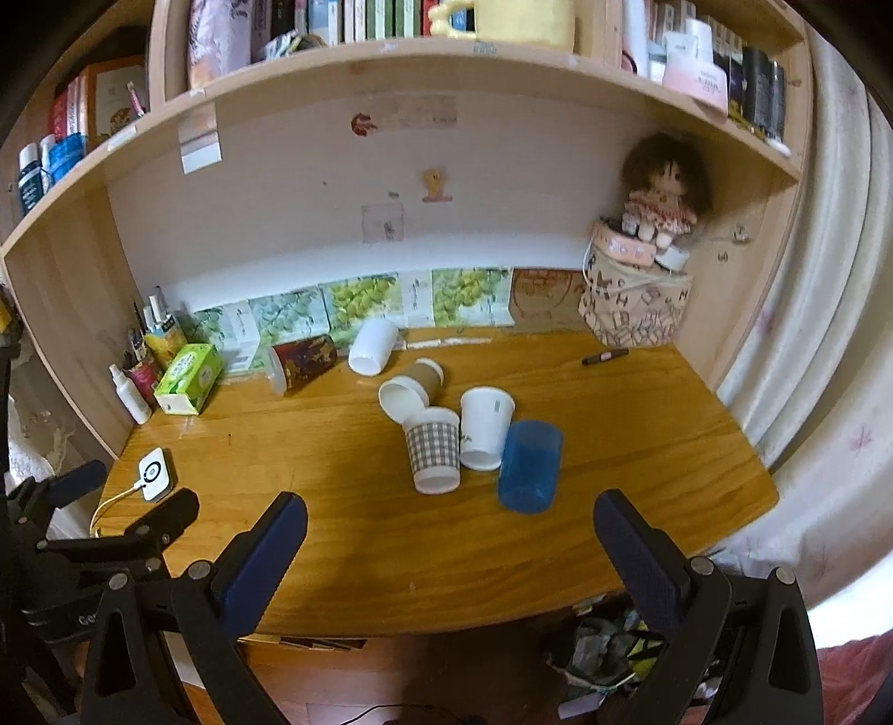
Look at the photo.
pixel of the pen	(604,357)
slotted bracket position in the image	not in frame
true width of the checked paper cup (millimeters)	59
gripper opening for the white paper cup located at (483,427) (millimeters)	59
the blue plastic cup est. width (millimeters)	68
